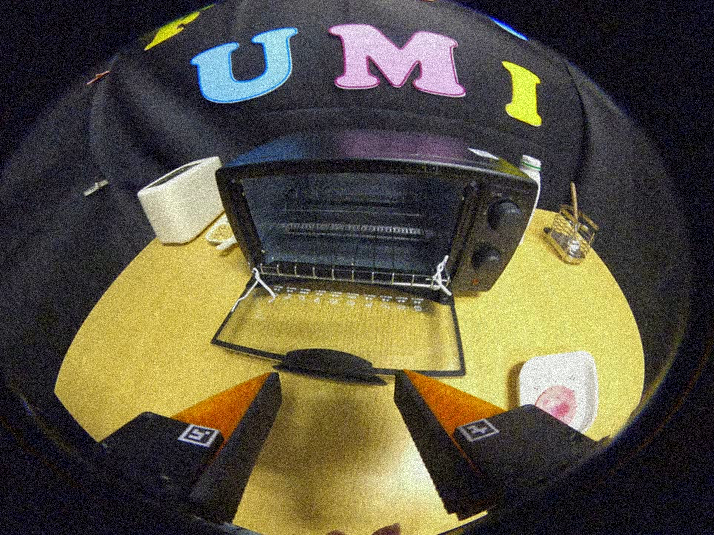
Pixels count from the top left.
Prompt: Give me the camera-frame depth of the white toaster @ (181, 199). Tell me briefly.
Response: 14.0 inches, roughly.

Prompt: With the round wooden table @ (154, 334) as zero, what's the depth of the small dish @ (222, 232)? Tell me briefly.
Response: Looks like 6.7 inches.

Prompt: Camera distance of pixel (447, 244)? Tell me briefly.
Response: 10.2 inches.

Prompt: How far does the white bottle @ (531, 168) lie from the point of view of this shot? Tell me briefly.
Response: Looks like 11.7 inches.

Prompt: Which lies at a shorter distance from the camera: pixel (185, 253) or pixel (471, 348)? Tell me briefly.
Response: That's pixel (471, 348).

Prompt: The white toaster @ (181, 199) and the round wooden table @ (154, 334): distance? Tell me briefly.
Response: My estimate is 11.2 inches.

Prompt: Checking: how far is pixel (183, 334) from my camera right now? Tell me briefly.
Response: It's 10.0 inches away.

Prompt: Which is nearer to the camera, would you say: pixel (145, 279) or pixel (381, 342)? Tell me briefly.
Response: Pixel (381, 342) sits closer.

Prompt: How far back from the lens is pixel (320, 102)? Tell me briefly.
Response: The depth is 19.5 inches.

